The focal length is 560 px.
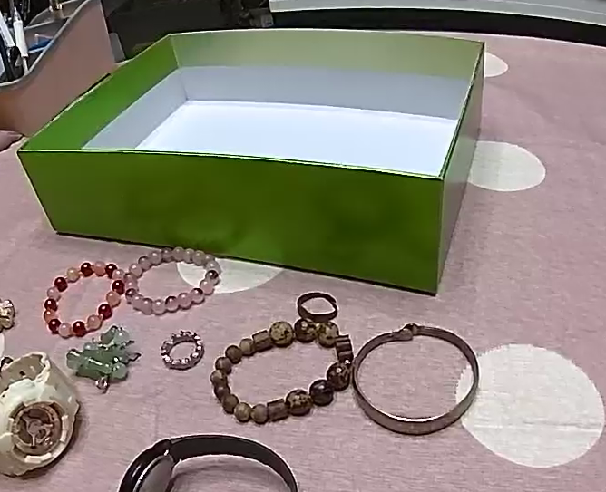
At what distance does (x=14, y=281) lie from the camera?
35.3 cm

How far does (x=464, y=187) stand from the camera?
0.352m

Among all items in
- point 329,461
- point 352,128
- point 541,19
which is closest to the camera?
point 329,461

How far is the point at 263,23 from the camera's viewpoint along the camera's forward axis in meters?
2.017

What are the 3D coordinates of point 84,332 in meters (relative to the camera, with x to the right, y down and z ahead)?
(-0.127, 0.048, 0.305)

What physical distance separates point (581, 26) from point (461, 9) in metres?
0.443

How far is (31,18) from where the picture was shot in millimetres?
590

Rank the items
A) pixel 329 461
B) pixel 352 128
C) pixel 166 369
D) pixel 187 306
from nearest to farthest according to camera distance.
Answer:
pixel 329 461 < pixel 166 369 < pixel 187 306 < pixel 352 128

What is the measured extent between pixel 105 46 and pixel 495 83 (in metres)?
0.444

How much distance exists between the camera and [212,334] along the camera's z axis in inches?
11.58

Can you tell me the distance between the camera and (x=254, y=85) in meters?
0.489

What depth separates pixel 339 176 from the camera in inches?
10.53

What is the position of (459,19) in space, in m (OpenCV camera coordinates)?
(0.547, -0.823, 1.824)

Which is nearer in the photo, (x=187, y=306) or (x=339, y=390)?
(x=339, y=390)

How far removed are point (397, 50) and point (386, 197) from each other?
0.206 meters

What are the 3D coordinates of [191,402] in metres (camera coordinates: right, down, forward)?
(-0.054, 0.076, 0.261)

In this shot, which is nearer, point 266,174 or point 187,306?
point 266,174

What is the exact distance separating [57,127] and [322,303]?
235 mm

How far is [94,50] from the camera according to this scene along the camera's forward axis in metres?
0.604

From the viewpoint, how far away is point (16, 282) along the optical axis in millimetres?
352

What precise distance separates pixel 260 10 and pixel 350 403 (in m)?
2.017

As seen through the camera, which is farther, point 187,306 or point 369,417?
point 187,306

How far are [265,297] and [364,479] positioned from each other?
4.86 inches
